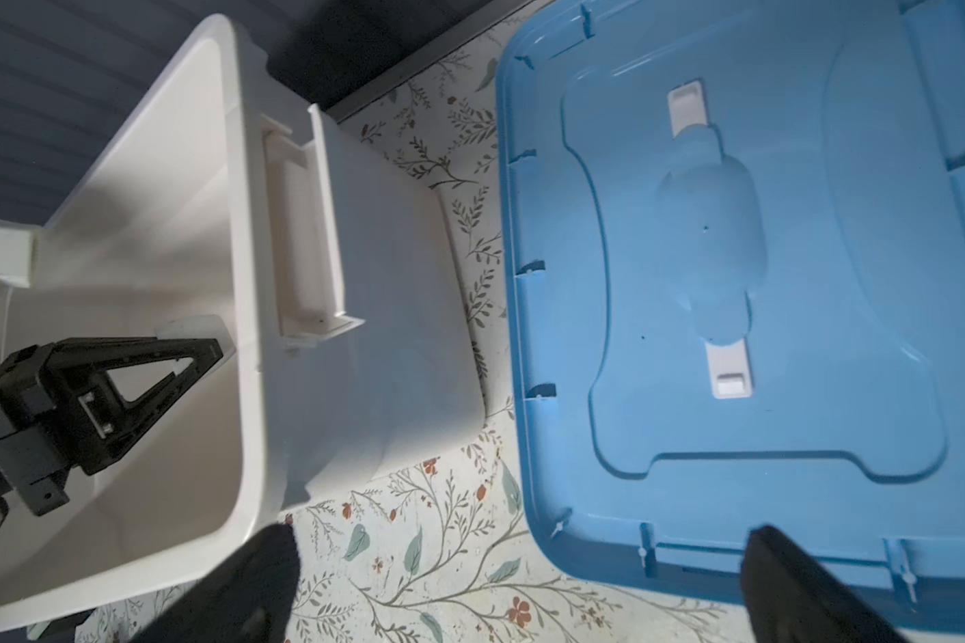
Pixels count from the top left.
Which half, bottom or top, does the white storage bin at <232, 212> occupy after the frame is given a three-quarter turn clockwise?
A) top
B) bottom
B
If this photo were rotated a quarter turn anticlockwise, which part would the lid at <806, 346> end up in, top or bottom?
A) top
B) bottom
A
